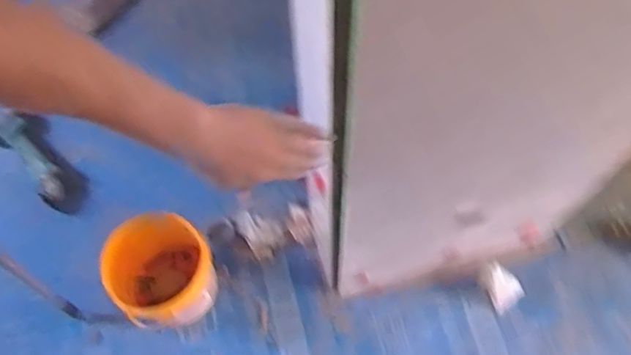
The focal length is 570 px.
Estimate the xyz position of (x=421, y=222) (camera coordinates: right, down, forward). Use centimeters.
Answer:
(23.0, 9.8, 123.0)

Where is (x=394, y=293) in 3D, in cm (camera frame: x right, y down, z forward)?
(20.0, 29.0, 142.5)

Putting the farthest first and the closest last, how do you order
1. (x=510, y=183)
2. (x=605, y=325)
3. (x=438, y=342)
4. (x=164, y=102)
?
(x=605, y=325) > (x=438, y=342) > (x=510, y=183) > (x=164, y=102)

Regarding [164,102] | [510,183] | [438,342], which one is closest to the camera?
[164,102]

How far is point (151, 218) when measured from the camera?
1.267m

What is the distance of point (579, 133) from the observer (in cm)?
105.6

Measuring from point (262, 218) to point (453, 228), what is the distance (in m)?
0.500

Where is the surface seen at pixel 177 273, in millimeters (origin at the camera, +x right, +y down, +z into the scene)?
(-345, 241, 1416)

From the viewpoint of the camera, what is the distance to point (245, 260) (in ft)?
4.823

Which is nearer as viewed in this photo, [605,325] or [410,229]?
[410,229]

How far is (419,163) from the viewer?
3.821 feet

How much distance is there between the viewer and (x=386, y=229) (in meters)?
1.223

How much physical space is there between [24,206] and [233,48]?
745mm

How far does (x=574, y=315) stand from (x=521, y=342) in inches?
9.57

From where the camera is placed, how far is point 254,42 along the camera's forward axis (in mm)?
1723

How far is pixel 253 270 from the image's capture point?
1.463 meters

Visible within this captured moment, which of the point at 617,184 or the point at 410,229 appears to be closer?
the point at 410,229

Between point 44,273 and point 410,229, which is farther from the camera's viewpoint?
point 44,273

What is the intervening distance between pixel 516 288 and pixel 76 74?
1266 millimetres

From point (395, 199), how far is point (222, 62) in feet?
2.575

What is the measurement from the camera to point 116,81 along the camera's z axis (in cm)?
44.7

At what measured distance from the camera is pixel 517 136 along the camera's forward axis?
3.588 feet

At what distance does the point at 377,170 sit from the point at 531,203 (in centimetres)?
34.3
